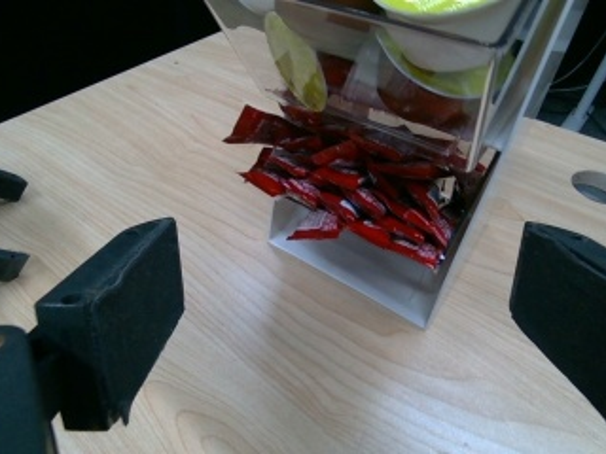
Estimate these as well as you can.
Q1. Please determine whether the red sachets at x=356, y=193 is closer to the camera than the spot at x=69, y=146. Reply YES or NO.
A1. YES

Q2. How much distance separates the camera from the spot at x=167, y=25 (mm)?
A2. That's 1463 millimetres.

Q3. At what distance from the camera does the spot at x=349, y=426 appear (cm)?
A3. Approximately 23.3 centimetres.

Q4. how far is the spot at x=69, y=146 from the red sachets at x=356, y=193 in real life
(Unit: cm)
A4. 33.7 centimetres or so.

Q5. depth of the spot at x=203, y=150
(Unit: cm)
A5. Looks like 41.3 centimetres.

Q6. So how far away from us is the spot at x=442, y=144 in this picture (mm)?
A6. Somewhere near 176 millimetres.

